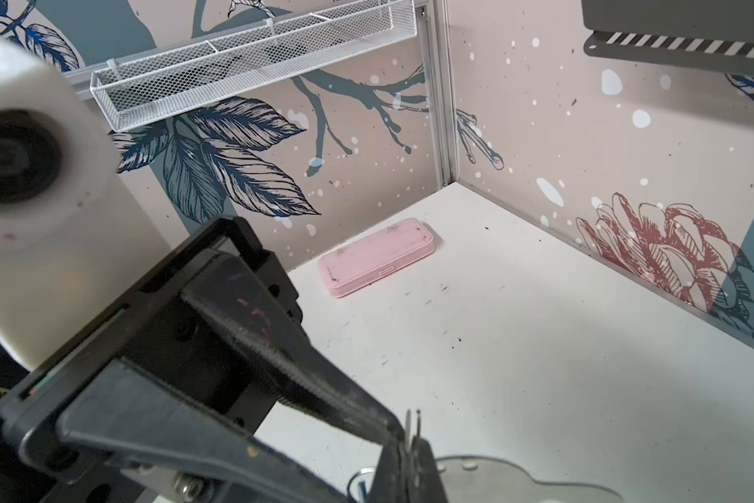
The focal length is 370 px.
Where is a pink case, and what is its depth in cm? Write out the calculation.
Pixel: (377, 255)
Edge pixels: (323, 280), (429, 231)
Size in pixels = √((429 - 323)² + (280 - 231)²) = 117 px
Actual size ≈ 20.3 cm
Distance from the camera = focal length × actual size / size in pixels = 370 × 20.3 / 117 = 64.2 cm
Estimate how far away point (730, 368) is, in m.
0.44
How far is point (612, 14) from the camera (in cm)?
31.8
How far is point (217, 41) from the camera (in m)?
0.53
